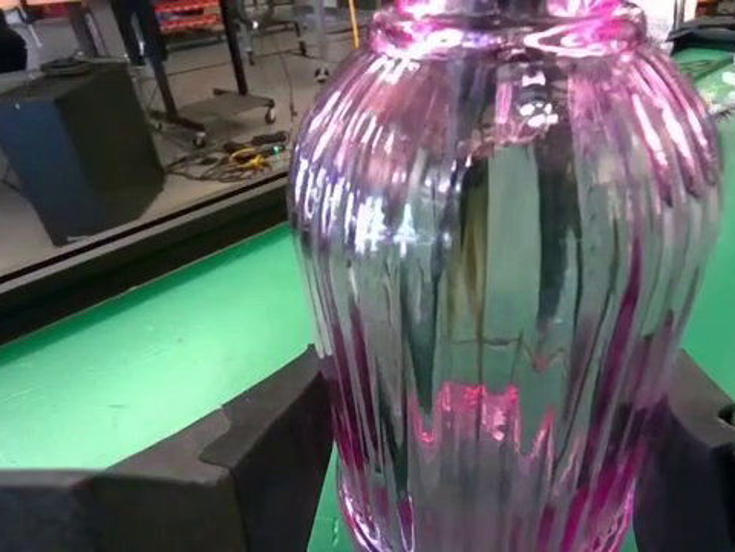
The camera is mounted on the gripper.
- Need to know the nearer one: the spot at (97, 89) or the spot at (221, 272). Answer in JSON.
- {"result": "spot at (221, 272)"}
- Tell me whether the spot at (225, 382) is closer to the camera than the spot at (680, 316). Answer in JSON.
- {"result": false}
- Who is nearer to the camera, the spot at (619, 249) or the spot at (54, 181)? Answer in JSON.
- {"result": "spot at (619, 249)"}
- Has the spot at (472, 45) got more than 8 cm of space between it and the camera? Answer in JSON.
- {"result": false}
